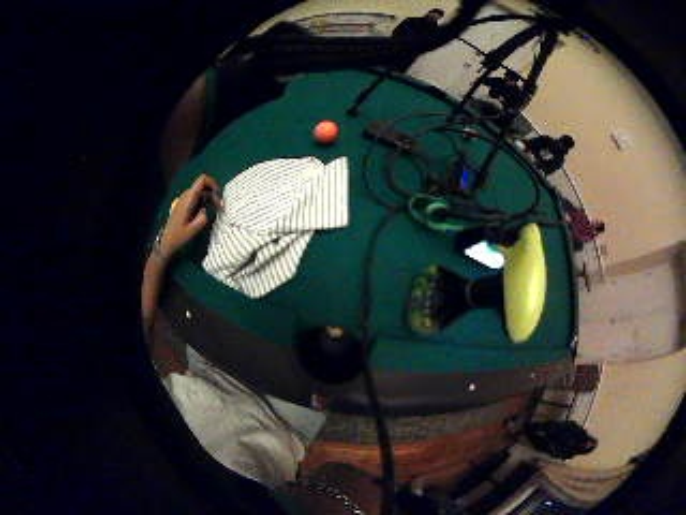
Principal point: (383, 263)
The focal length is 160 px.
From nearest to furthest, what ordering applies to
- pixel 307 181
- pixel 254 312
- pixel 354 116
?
pixel 254 312, pixel 307 181, pixel 354 116

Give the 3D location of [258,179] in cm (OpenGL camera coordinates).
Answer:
(-26.3, 17.6, -25.7)

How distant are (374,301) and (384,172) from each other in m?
0.30

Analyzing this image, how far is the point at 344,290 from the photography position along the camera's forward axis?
279 mm

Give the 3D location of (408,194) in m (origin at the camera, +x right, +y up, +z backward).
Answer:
(0.055, 0.154, -0.345)

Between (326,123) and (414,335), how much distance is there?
51.0 cm

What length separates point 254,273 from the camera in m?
0.24

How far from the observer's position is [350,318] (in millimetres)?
271

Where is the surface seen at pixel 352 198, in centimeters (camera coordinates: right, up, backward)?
(-6.6, 13.7, -32.8)

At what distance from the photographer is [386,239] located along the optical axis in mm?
328

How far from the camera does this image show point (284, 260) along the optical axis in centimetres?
25.7

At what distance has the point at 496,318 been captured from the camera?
1.108 ft

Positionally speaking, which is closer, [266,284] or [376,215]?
[266,284]

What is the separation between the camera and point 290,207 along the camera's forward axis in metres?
0.27

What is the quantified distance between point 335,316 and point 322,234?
151mm

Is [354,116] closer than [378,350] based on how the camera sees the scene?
No

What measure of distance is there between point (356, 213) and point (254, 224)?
7.91 inches

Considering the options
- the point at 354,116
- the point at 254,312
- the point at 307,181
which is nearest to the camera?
the point at 254,312

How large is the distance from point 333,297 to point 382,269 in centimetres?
10.4

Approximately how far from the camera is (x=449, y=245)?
1.177 feet

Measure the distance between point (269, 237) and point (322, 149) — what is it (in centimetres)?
26.4

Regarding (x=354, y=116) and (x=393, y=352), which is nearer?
(x=393, y=352)

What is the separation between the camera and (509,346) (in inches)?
12.66
